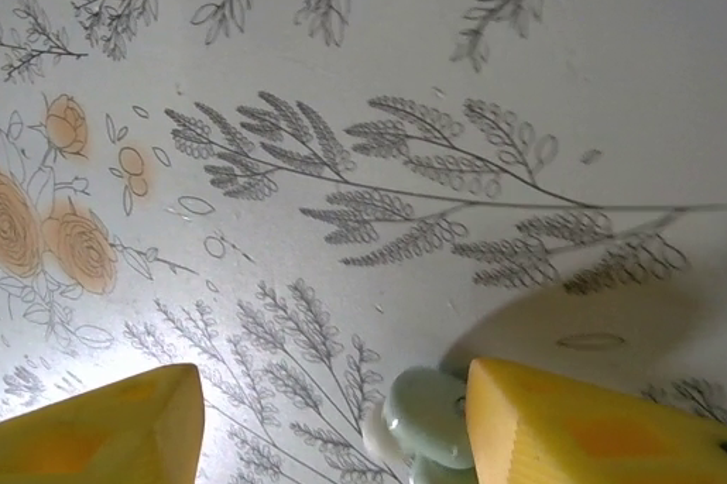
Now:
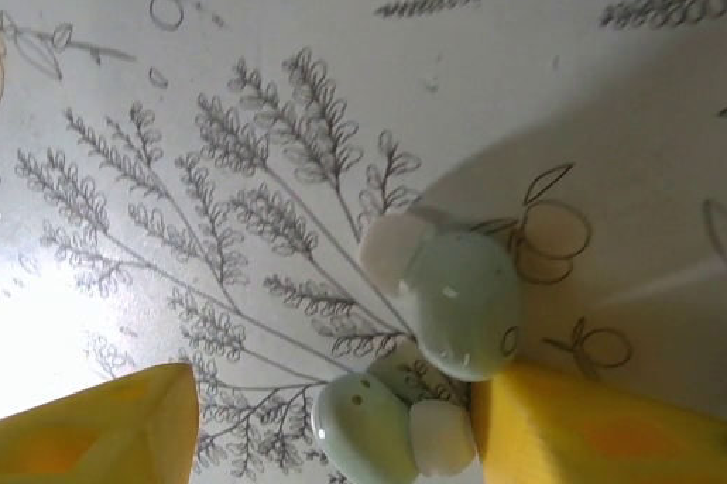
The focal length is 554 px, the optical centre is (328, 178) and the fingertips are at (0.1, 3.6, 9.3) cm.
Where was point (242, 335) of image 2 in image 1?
[279, 462]
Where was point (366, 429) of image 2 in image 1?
out of view
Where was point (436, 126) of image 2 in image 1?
[386, 334]
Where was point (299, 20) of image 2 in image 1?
[294, 262]
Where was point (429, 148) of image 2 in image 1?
[384, 348]
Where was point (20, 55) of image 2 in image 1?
[126, 262]
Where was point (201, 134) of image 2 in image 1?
[241, 324]
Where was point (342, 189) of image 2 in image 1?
[333, 368]
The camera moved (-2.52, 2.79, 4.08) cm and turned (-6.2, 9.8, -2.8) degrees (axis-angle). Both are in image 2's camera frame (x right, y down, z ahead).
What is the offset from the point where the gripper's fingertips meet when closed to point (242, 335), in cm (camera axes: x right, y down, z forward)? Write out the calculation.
Same point in image 1: (279, 462)
Lens distortion: small
Corrected for the turn = (279, 462) rotated by (6.2, -9.8, 2.8) degrees = (173, 393)
Disparity in x = 173 - 242 = -69 px
Pixels from centre = 173 - 328 = -155 px
Depth = (focal length * move right - pixels from centre * move ahead) / disparity = (554 * (-2.52) - (-155) * 4.08) / (-69) = (-1396.08 - (-632.4)) / (-69) = -763.68 / (-69) = 11.1 cm
Right of the camera = (x - centre x) * depth / focal length = (242 - 328) * 11.1 / 554 = -1.7 cm
Down from the camera = (y - centre y) * depth / focal length = (335 - 178) * 11.1 / 554 = 3.1 cm
From the fingertips = (right, down, depth) - fingertips = (-1.7, 3.1, 11.1) - (0.1, 3.6, 9.3) = (-1.8, -0.5, 1.8) cm
Between the fingers? no
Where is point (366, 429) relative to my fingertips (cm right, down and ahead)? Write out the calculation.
Same point in image 1: out of view, so can't triangulate
Depth by eye ≈ 9.3 cm
Right of the camera = (x - centre x) * depth / focal length = (366 - 328) * 9.3 / 554 = 0.6 cm
Down from the camera = (y - centre y) * depth / focal length = (429 - 178) * 9.3 / 554 = 4.2 cm
From the fingertips = (right, down, depth) - fingertips = (0.6, 4.2, 9.3) - (0.1, 3.6, 9.3) = (0.5, 0.6, 0.0) cm
Between the fingers? yes
